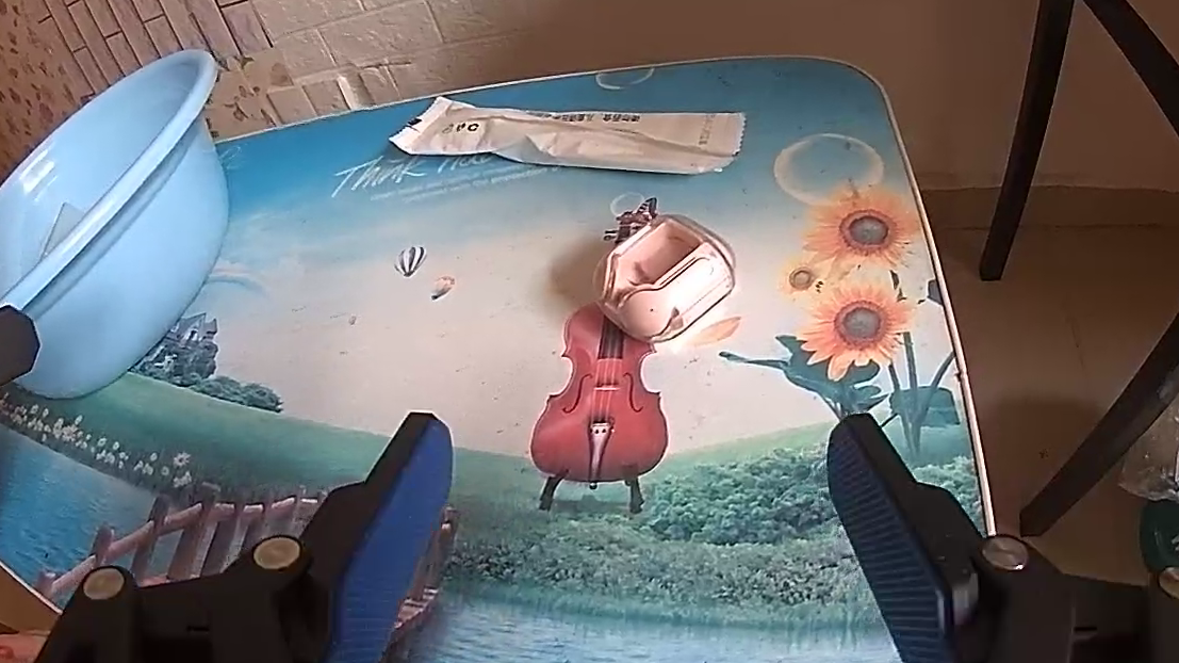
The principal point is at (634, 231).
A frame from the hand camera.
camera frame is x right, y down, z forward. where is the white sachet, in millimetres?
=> (-31, -54, 306)
